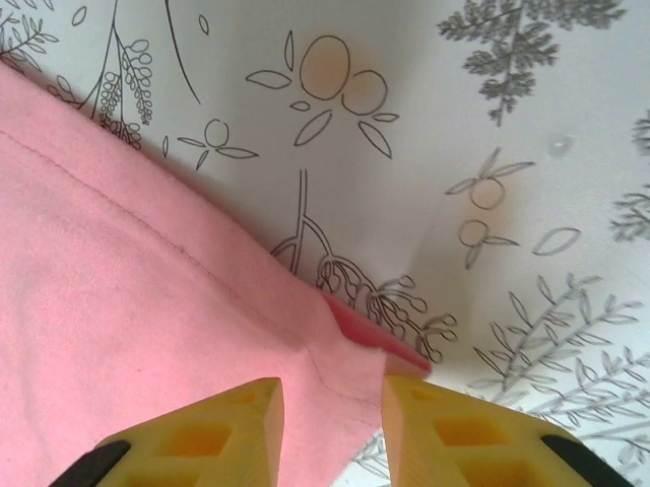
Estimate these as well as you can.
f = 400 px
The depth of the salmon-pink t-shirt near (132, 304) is 11.8 cm.
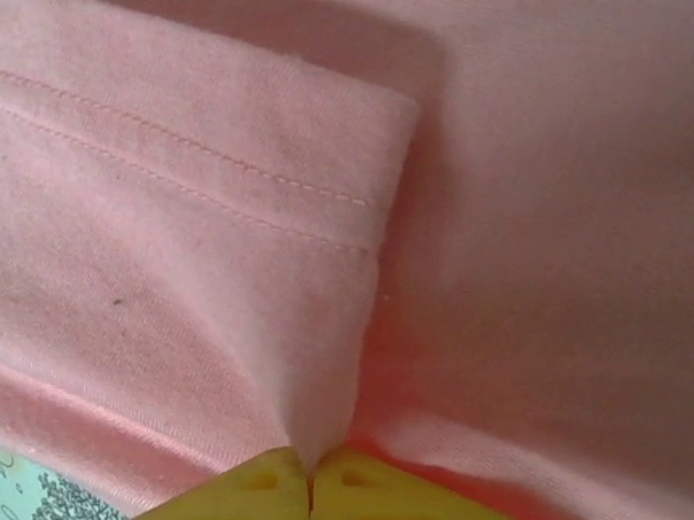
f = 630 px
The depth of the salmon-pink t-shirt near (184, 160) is 10.6 cm.
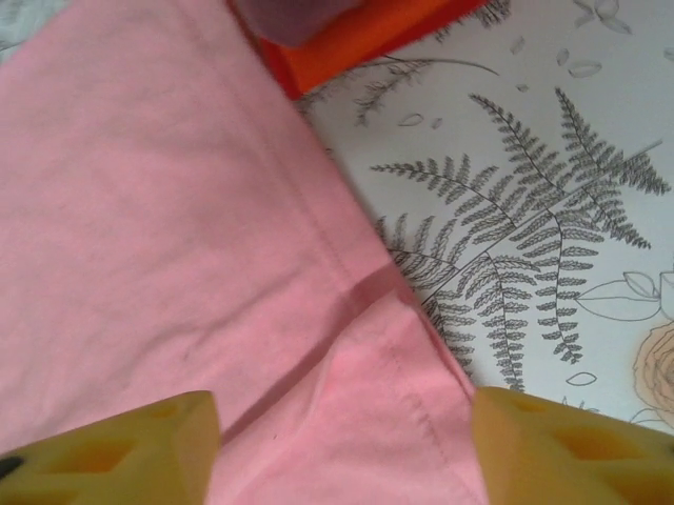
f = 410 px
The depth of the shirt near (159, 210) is 17.4 cm.
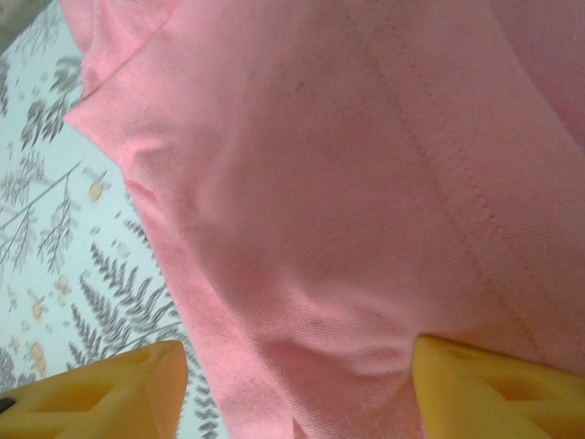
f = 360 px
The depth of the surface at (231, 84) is 11.1 cm.
